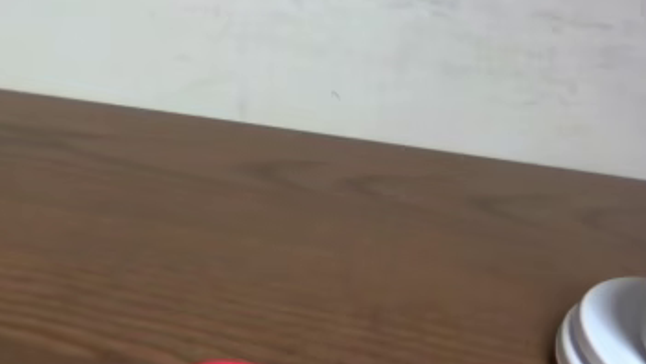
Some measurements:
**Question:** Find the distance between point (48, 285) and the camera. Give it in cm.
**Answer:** 34.9 cm

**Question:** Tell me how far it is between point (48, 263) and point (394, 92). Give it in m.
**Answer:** 0.374 m

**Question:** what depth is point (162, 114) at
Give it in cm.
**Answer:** 60.7 cm

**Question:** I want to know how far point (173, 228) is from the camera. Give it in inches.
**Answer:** 16.9 in

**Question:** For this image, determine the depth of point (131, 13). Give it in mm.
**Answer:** 571 mm

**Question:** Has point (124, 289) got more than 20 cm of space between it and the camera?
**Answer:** yes

